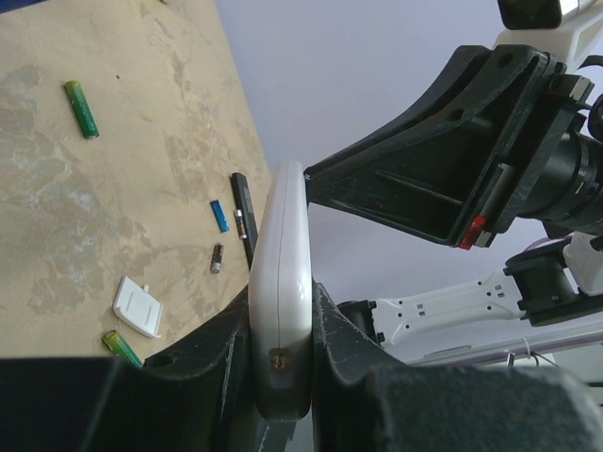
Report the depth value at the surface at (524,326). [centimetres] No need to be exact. 81 cm
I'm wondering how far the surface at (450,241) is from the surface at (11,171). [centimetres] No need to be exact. 26 cm
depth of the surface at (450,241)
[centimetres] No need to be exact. 19 cm
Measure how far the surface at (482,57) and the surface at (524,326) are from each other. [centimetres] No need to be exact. 79 cm
